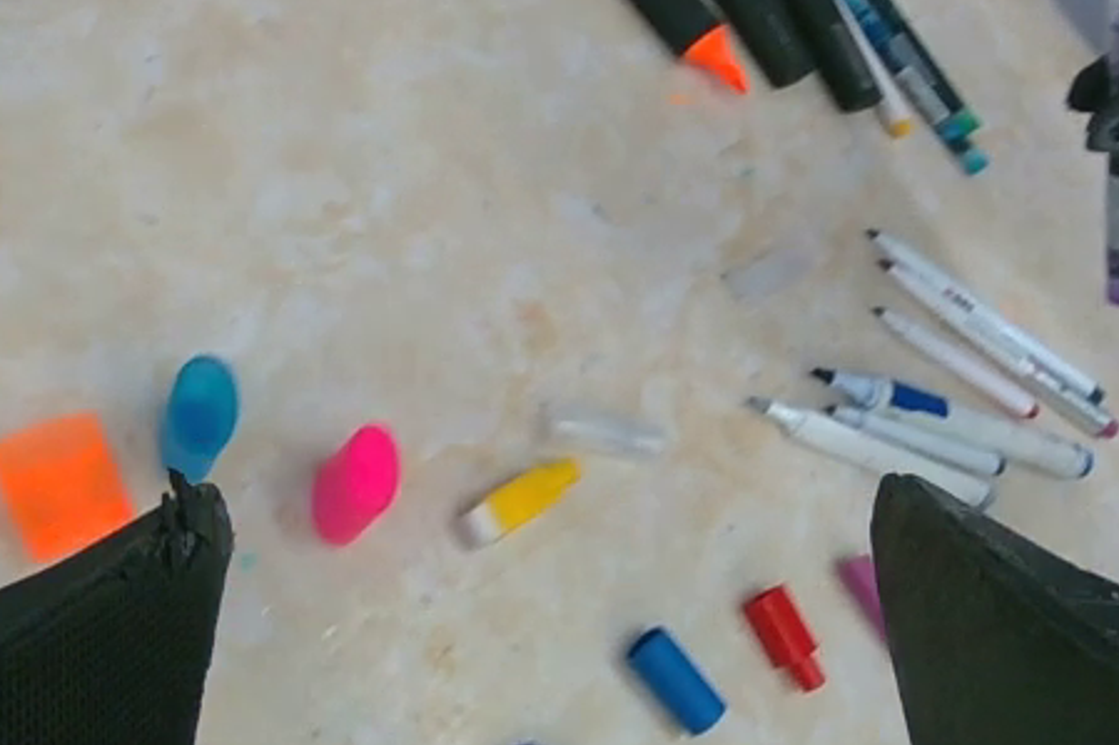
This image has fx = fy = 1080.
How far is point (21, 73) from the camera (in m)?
0.314
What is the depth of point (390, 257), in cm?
34.7
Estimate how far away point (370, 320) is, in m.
0.335
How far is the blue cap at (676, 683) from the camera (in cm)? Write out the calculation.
Physical span: about 3.3 cm
Edges: (641, 638), (711, 726)
Apparent span = sqrt((711 - 641)^2 + (726 - 638)^2) = 112 px
Distance from the camera = focal length * physical span / apparent span = 1080 * 3.3 / 112 = 31.8 cm
